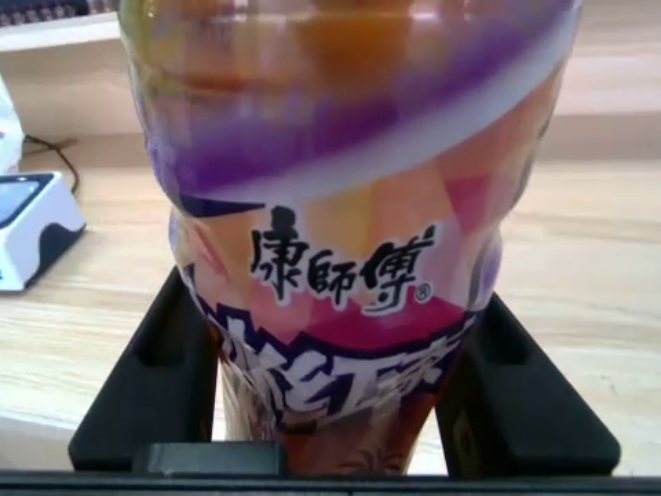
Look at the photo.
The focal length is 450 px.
How far away does the surface at (581, 374) sit from the point where this was shot (inches)? A rough figure will do.

11 inches

How far away does the surface at (68, 317) sit from the point where this was shot (inches)? A rough figure will do.

13 inches

How far away does the surface at (29, 303) sit from the point where this was shot (inches)? A rough figure will do.

14 inches

How far away does the surface at (592, 329) sit from the point where this was shot (inches)? A rough figure will do.

12 inches

How far away does the surface at (548, 290) sit from the point where this was shot (inches)? A rough figure will do.

13 inches

How far away does the surface at (543, 223) sit from the point where this was shot (inches)? A rough figure will do.

15 inches

Under 20 inches from the camera, the surface at (569, 349)?

Yes

